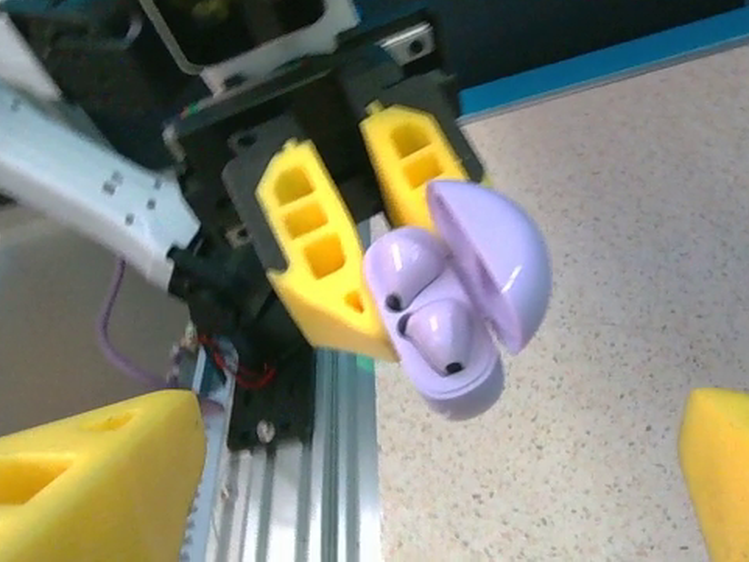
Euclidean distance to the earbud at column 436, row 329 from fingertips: 4 centimetres
